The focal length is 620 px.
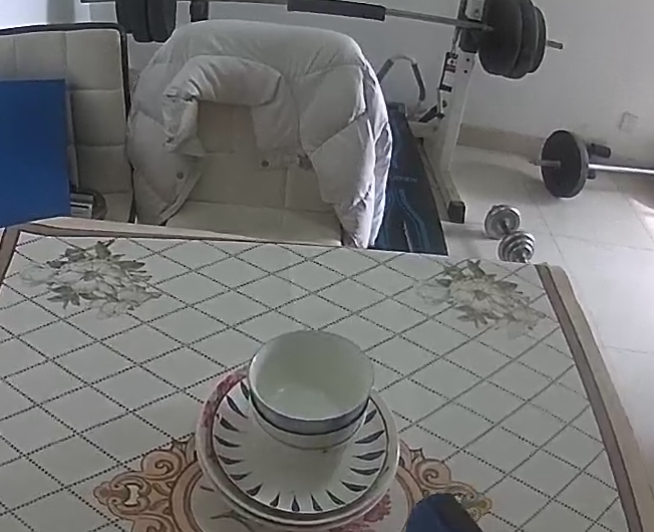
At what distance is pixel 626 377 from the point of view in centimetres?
181.3

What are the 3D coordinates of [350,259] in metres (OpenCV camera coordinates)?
(0.034, -0.009, 0.876)

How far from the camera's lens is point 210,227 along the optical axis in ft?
4.456

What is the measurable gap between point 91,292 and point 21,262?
0.125 m

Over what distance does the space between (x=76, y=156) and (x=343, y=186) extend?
2.052ft

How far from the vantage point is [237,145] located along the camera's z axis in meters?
1.354

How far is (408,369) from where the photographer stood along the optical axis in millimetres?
736

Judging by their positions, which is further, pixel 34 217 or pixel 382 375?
pixel 34 217

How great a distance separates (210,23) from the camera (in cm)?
124.2

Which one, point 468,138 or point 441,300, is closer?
point 441,300

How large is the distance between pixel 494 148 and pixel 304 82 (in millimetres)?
1718

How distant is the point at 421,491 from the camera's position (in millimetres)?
614

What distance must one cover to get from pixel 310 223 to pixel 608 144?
6.765 ft

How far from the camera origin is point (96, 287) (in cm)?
75.9

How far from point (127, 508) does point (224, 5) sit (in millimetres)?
1958

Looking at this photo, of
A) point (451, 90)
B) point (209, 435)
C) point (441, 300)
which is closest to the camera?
point (209, 435)

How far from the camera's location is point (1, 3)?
1399 mm

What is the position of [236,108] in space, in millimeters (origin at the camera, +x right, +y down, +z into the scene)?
(-185, -340, 1297)

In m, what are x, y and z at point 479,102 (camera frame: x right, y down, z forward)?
(0.710, -0.717, 2.643)

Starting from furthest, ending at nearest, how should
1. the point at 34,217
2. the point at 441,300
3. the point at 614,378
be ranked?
the point at 614,378 → the point at 34,217 → the point at 441,300

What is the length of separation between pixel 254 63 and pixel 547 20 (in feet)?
5.664

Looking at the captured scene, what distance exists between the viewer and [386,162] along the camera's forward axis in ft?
4.664

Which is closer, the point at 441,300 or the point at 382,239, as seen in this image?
the point at 441,300
